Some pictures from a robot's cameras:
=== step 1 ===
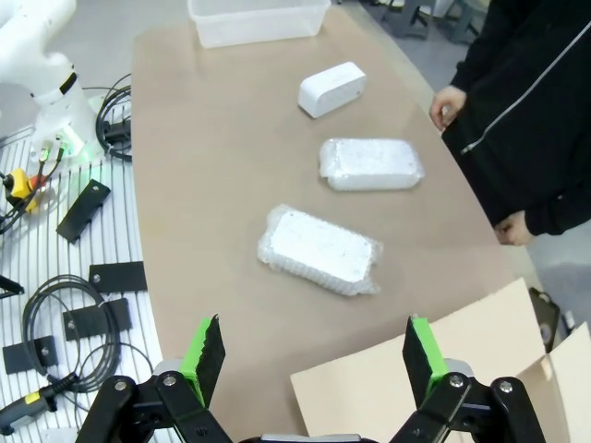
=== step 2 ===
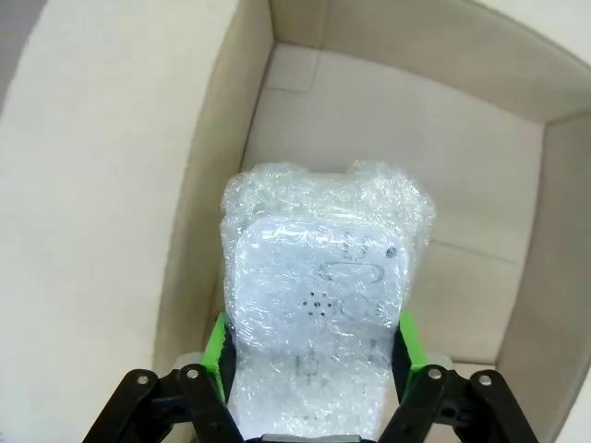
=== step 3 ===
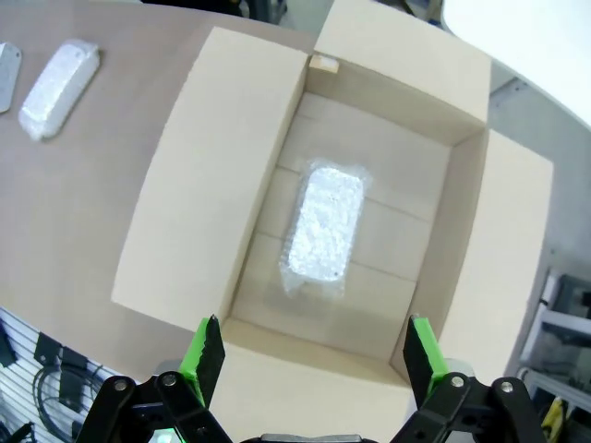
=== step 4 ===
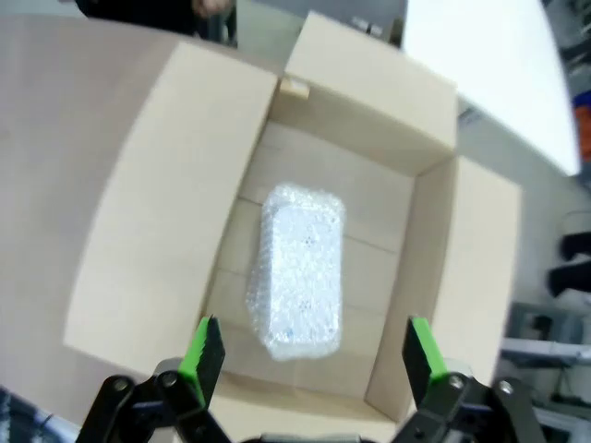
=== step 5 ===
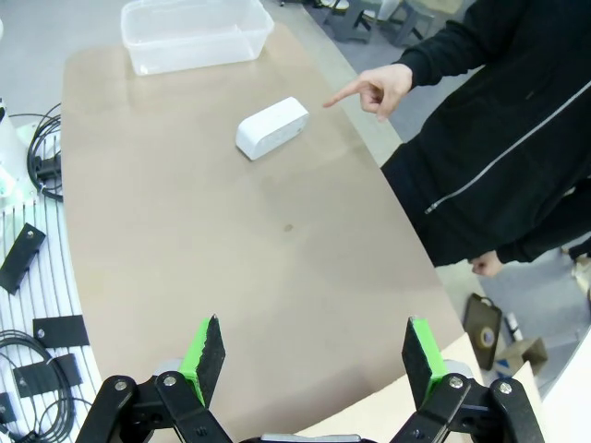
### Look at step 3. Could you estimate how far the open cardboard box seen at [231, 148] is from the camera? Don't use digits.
fourteen inches

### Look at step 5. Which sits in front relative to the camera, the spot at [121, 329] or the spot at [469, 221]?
the spot at [121, 329]

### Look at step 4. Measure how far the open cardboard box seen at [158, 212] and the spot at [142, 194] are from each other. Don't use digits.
one inch

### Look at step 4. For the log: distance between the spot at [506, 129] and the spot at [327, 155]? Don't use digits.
nineteen inches

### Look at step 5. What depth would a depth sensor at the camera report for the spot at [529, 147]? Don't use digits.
eighteen inches

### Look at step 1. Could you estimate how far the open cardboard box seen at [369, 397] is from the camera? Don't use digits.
twelve inches

